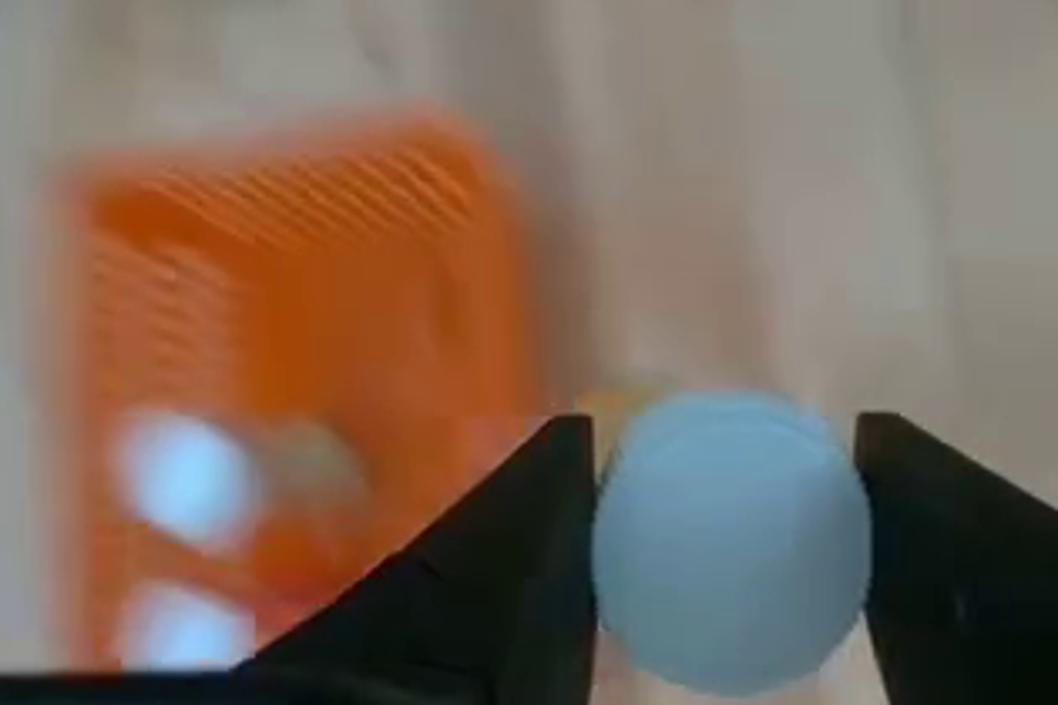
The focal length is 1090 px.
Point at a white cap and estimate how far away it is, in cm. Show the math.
Location: (733, 518)
Edges: (730, 394), (730, 693)
Size in the image = 693 - 394 = 299 px
Physical size: about 2.6 cm
Depth = focal length * physical size / size in the image = 1090 * 2.6 / 299 = 9.5 cm
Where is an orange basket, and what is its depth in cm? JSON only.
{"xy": [290, 270], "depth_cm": 31.6}
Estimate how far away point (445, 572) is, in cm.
7.2
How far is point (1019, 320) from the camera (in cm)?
26.9
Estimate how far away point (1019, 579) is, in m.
0.07
